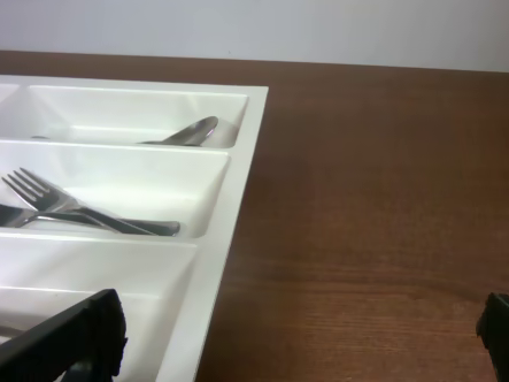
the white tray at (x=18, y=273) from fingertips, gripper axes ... 19.9 cm to the left, then 9.9 cm down, then 13.3 cm forward.
